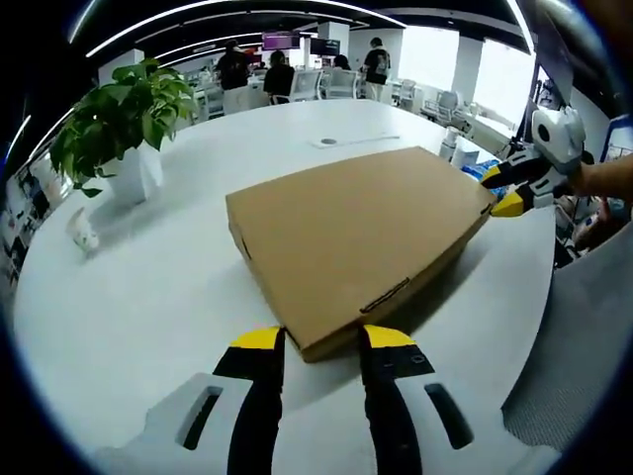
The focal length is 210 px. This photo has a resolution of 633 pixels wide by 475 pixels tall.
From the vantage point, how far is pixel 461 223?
0.161 meters

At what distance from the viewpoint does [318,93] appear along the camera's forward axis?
229.4 centimetres

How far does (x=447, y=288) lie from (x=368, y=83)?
151.87 inches

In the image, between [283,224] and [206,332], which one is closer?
[283,224]

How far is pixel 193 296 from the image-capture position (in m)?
0.203

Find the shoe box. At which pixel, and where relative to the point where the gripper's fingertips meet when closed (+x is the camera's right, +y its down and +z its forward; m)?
(359,232), offset (0.028, -0.053, 0.023)

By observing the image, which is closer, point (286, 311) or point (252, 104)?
point (286, 311)

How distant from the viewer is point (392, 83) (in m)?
3.222

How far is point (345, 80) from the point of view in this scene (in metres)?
2.601

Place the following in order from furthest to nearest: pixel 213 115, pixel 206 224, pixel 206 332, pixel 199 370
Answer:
pixel 213 115 → pixel 206 224 → pixel 206 332 → pixel 199 370

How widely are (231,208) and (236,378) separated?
0.459 feet

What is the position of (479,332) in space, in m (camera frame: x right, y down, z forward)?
(0.184, 0.115, 0.177)

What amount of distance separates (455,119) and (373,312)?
14.518 feet

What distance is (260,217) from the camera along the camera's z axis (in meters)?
0.157

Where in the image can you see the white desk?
(128, 287)

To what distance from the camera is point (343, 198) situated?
0.172 metres

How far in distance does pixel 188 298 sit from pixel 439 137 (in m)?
0.874

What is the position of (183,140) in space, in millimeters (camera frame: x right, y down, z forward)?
(-516, -350, 583)

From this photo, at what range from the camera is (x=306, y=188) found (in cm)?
18.1
